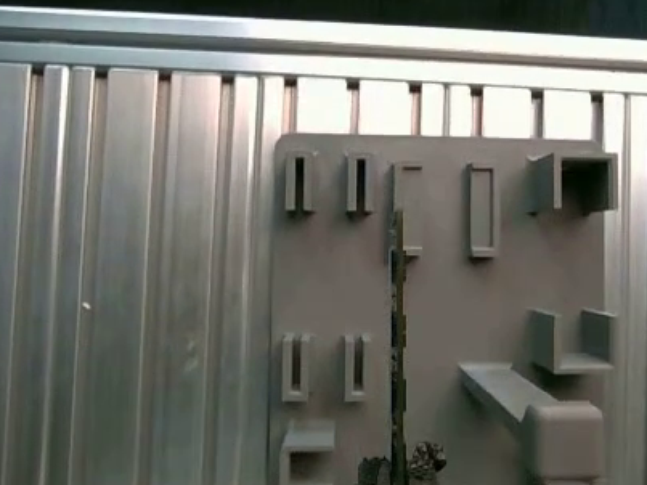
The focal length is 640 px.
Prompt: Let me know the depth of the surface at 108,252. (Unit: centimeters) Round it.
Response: 40

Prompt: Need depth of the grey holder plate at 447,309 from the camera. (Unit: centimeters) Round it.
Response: 39

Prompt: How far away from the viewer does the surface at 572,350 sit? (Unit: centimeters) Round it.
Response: 38

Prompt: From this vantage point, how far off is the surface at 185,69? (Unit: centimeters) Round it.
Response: 40

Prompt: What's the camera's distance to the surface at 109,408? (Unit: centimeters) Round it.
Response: 40

